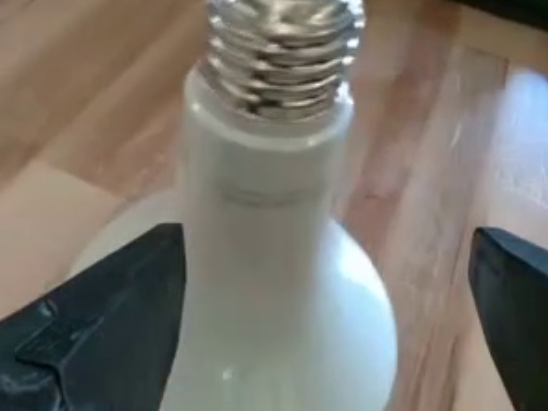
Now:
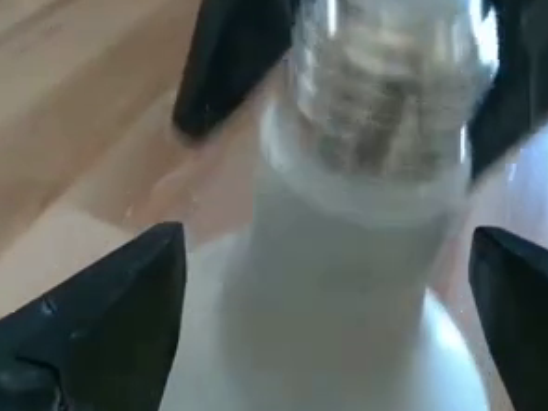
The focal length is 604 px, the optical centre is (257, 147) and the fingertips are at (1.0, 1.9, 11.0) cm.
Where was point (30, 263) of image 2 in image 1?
[11, 215]
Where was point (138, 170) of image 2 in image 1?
[108, 132]
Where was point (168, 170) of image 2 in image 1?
[135, 132]
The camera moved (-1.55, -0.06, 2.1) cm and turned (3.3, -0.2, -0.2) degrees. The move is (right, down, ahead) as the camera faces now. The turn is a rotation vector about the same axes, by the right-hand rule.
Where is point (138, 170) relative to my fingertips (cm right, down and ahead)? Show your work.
In image 1: (108, 132)
Lens distortion: small
With the camera's turn undone = (108, 132) rotated by (-3.3, 0.2, 0.2) degrees = (110, 166)
Disparity in x = 110 - 138 = -28 px
Pixels from centre = 110 - 257 = -147 px
Depth = (focal length * move right - pixels from centre * move ahead) / disparity = (604 * (-1.55) - (-147) * 2.1) / (-28) = (-936.2 - (-308.7)) / (-28) = -627.5 / (-28) = 22.4 cm
Right of the camera = (x - centre x) * depth / focal length = (138 - 257) * 22.4 / 604 = -4.4 cm
Down from the camera = (y - centre y) * depth / focal length = (170 - 147) * 22.4 / 604 = 0.9 cm
From the fingertips = (right, down, depth) - fingertips = (-4.4, 0.9, 22.4) - (1.0, 1.9, 11.0) = (-5.4, -1.0, 11.4) cm
Would the fingertips close on that exact spot? no
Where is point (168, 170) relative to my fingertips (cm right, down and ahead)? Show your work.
In image 1: (135, 132)
Lens distortion: small
With the camera's turn undone = (135, 132) rotated by (-3.3, 0.2, 0.2) degrees = (137, 166)
Disparity in x = 137 - 168 = -31 px
Pixels from centre = 137 - 257 = -120 px
Depth = (focal length * move right - pixels from centre * move ahead) / disparity = (604 * (-1.55) - (-120) * 2.1) / (-31) = (-936.2 - (-252)) / (-31) = -684.2 / (-31) = 22.1 cm
Right of the camera = (x - centre x) * depth / focal length = (168 - 257) * 22.1 / 604 = -3.3 cm
Down from the camera = (y - centre y) * depth / focal length = (170 - 147) * 22.1 / 604 = 0.8 cm
From the fingertips = (right, down, depth) - fingertips = (-3.3, 0.8, 22.1) - (1.0, 1.9, 11.0) = (-4.3, -1.1, 11.1) cm
Would the fingertips close on that exact spot? no
